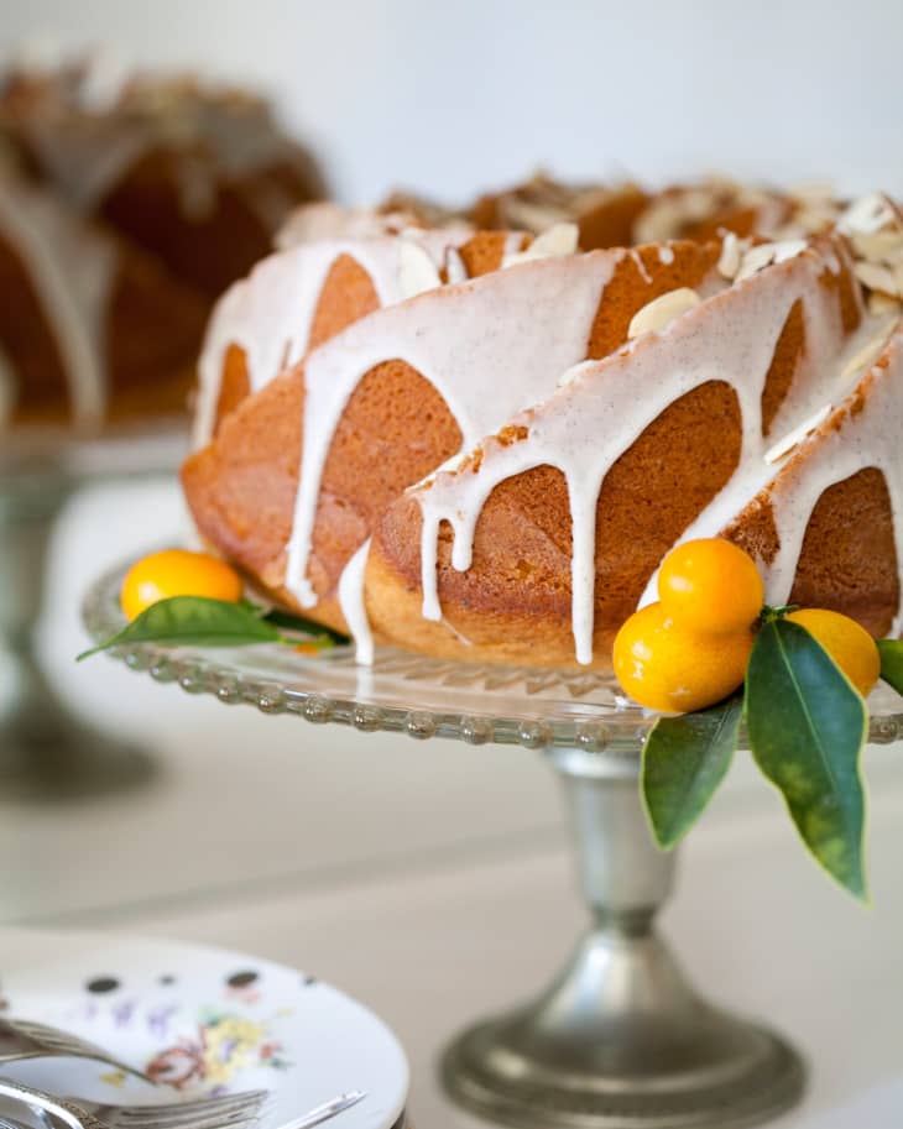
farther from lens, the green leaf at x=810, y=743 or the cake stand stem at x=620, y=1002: the cake stand stem
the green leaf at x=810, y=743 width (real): 2.5 centimetres
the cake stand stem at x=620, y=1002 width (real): 9.0 centimetres
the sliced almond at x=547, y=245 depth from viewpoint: 64.7 centimetres
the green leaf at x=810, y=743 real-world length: 6.1 centimetres
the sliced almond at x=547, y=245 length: 2.0 centimetres
